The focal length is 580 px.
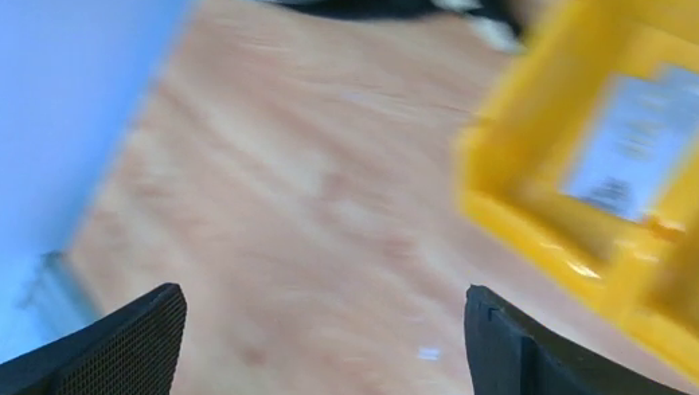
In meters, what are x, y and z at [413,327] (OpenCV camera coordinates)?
(0.048, 0.097, 0.429)

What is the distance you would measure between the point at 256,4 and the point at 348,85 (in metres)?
0.17

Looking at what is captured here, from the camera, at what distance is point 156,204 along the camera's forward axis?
0.64 meters

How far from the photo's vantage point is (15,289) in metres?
0.76

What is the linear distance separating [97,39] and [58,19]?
1.87 inches

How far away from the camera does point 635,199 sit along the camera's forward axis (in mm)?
356

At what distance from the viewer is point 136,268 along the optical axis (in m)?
0.64

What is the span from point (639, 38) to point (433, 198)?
174 mm

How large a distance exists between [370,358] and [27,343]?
52.5cm

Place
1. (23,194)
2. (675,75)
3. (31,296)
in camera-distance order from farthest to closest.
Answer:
(31,296) → (23,194) → (675,75)

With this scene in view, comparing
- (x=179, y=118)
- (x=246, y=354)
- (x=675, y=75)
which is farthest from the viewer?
(x=179, y=118)

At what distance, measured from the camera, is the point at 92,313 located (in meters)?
0.67

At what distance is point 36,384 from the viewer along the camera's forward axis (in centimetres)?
8.1

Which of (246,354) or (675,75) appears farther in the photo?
(246,354)

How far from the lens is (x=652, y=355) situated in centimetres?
33.5

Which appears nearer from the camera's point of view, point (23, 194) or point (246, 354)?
point (246, 354)

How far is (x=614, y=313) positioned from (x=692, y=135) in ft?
0.40

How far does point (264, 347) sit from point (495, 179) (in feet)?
0.84

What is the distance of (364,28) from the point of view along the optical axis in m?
0.52

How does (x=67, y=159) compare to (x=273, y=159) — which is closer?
(x=273, y=159)

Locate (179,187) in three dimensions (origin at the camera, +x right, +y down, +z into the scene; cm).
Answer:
(-18.3, -1.0, 62.2)

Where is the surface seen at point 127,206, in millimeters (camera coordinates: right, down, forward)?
(-259, 11, 672)

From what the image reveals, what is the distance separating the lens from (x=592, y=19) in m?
0.36
